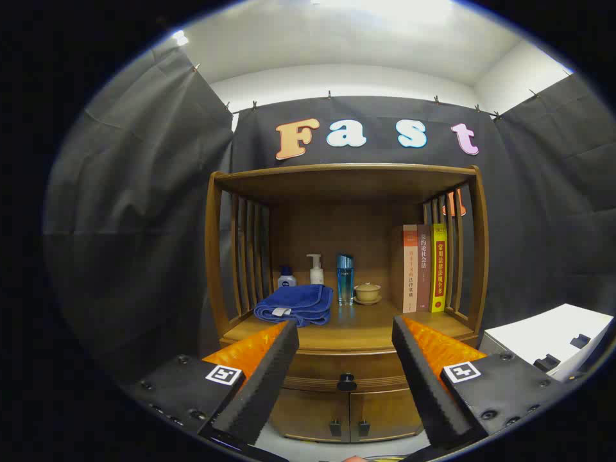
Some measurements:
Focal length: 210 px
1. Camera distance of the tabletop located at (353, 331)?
429 millimetres.
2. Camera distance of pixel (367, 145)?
1167 millimetres.
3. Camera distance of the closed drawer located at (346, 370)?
335 millimetres.
